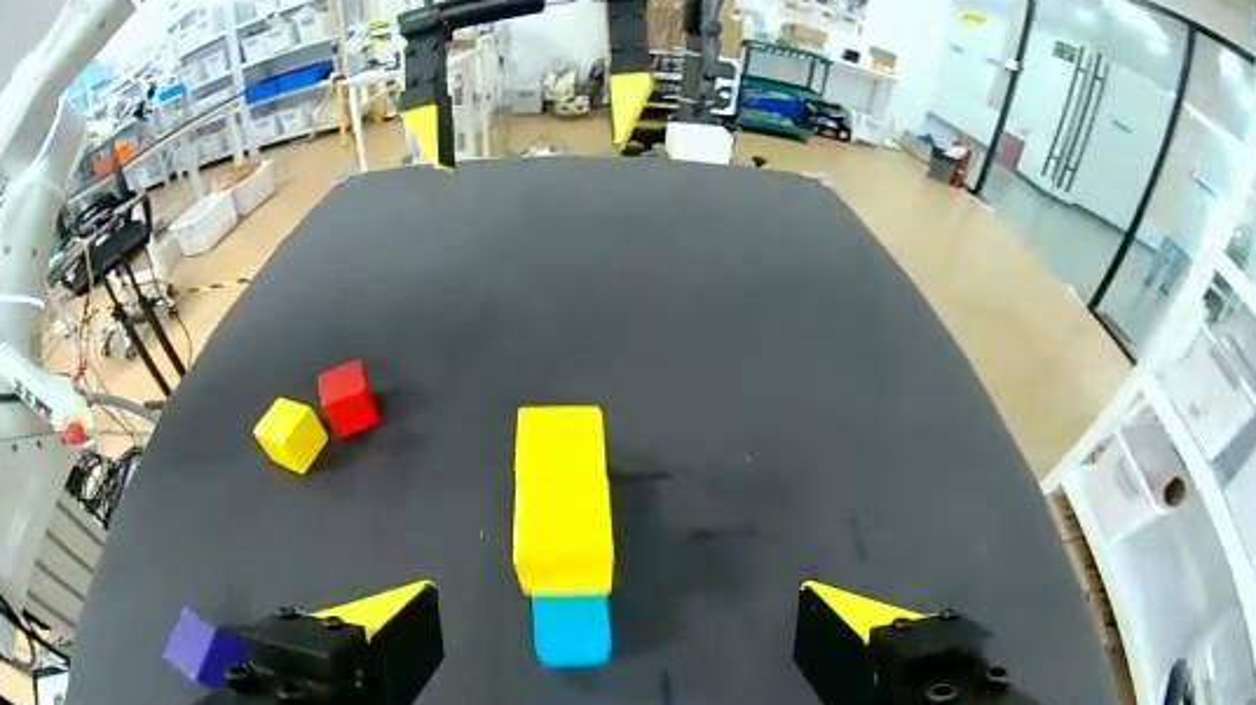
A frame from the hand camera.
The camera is 22.3 centimetres above the table.
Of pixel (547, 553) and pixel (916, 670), pixel (547, 553) is lower.
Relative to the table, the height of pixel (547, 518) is 8.9 centimetres.
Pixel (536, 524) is 8.9 centimetres above the table.
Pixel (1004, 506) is 0.0 centimetres above the table.
